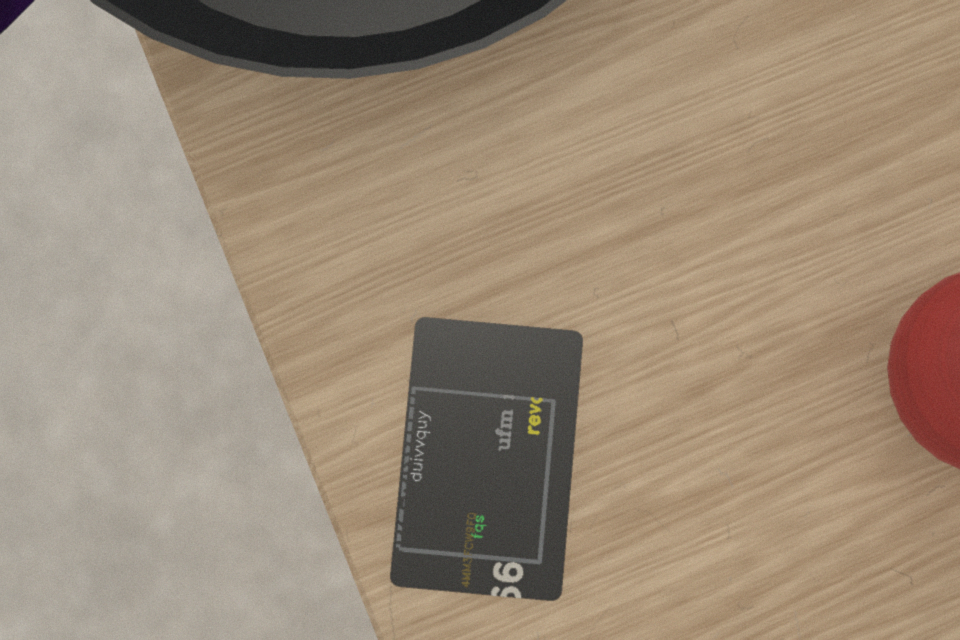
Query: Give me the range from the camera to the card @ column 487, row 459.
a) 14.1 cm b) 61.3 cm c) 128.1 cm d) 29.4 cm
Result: b
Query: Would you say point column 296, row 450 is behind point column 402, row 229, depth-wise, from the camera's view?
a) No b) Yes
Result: b
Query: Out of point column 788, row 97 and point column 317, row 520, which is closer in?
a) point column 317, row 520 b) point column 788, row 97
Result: b
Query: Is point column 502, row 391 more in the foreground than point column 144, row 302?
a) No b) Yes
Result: b
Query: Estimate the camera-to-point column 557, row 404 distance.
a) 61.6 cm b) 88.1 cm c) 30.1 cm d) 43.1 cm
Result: a
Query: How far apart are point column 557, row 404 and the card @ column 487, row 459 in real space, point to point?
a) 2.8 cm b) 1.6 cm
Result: a
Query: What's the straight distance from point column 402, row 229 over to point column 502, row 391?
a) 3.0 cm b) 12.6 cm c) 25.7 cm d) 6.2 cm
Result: d
